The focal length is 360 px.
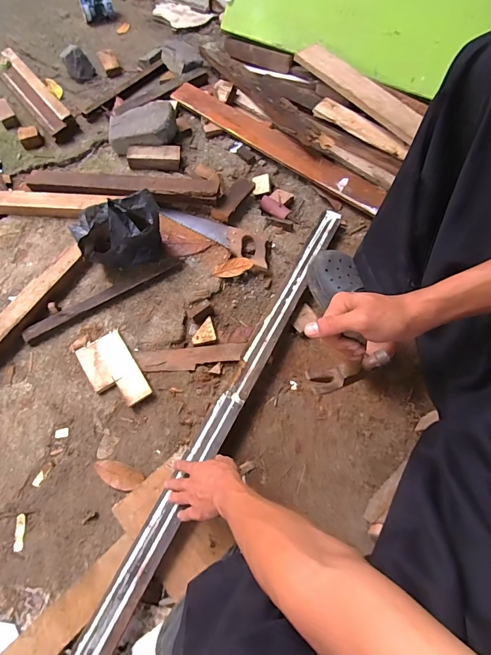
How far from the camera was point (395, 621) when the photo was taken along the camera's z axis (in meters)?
0.242

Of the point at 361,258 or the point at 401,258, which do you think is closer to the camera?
the point at 401,258

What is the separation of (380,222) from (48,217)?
86.0 cm

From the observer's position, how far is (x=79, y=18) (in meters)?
1.365

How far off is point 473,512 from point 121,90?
144.5 centimetres

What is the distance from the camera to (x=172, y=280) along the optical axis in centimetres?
90.4

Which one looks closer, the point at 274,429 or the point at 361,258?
the point at 361,258

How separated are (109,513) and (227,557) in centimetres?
26.6

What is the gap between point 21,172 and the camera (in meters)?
1.063

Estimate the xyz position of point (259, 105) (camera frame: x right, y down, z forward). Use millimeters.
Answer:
(41, -696, 1102)

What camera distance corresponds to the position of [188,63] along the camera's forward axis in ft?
3.892

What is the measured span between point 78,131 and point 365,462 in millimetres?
1257

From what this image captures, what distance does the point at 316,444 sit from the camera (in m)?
0.758

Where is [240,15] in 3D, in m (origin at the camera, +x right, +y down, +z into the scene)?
(-0.018, -1.063, 1.178)

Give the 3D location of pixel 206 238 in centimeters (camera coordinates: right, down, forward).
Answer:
(-10.7, -24.0, 95.3)

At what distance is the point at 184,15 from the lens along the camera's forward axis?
1404 mm

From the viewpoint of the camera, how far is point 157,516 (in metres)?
0.645

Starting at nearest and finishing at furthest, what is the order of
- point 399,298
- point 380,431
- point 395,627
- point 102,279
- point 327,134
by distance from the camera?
point 395,627 → point 399,298 → point 380,431 → point 102,279 → point 327,134

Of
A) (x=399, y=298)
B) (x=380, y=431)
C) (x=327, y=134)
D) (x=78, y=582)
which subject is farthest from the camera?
(x=327, y=134)

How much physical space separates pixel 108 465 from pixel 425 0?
1.499 meters

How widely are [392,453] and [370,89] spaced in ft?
3.299

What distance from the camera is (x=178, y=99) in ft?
3.748

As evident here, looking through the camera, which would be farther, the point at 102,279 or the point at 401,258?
the point at 102,279
